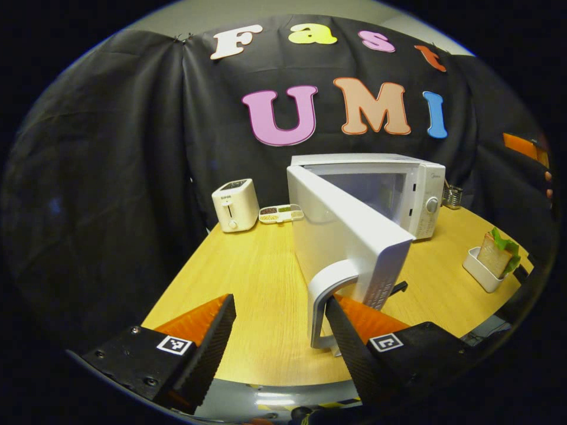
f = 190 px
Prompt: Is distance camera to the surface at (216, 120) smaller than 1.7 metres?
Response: Yes

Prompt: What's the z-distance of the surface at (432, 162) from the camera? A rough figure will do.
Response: 0.69 metres

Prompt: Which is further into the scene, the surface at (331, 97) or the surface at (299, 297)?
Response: The surface at (331, 97)

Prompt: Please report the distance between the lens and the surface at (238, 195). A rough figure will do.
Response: 0.59 metres

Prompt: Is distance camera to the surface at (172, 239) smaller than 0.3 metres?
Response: No

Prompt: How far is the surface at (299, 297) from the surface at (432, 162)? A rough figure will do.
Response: 0.92 metres

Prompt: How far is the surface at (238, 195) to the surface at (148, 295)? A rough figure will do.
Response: 0.50 metres

